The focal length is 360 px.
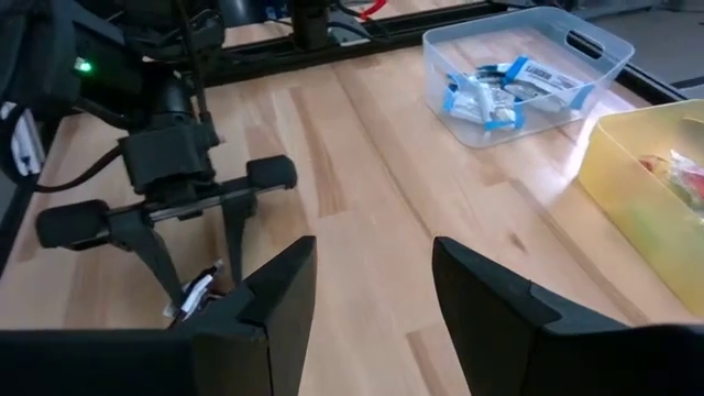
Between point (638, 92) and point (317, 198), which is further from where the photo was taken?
point (638, 92)

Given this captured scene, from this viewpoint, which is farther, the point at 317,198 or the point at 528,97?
the point at 528,97

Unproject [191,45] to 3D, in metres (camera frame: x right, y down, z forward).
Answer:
(-0.119, -0.116, 0.270)

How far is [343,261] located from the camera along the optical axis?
31.3cm

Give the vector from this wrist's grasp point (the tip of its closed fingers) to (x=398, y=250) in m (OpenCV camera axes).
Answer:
(0.033, 0.028, 0.209)

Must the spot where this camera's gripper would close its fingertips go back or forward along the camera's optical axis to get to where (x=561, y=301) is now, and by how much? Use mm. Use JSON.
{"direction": "back", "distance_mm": 41}

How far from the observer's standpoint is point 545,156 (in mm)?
387

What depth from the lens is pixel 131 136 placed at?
23.3 centimetres

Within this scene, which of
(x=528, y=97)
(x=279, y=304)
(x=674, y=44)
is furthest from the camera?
(x=674, y=44)

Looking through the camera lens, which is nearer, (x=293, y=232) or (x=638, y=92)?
(x=293, y=232)

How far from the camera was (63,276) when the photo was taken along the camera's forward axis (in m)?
0.314

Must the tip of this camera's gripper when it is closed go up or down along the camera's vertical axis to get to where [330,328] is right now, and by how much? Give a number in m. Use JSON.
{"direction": "down", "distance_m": 0.081}

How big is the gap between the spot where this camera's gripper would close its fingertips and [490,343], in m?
0.041

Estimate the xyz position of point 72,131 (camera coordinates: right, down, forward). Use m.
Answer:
(-0.359, -0.086, 0.457)

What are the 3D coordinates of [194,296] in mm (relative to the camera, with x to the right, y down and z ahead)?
(-119, 76, 274)

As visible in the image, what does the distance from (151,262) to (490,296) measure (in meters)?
0.261

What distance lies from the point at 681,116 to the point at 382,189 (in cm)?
29.5

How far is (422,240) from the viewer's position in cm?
32.4

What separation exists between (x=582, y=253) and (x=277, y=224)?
0.274 m

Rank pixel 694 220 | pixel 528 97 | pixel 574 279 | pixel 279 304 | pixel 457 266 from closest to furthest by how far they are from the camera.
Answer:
pixel 279 304 < pixel 457 266 < pixel 694 220 < pixel 574 279 < pixel 528 97

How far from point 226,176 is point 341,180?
0.127 meters

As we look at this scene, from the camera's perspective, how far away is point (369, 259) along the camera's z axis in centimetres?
31.4

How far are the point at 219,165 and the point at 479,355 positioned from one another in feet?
1.224

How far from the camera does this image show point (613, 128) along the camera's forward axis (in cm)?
33.4

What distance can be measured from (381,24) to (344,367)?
505 mm

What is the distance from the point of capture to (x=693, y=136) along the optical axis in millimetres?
348

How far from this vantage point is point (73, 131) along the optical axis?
1.499ft
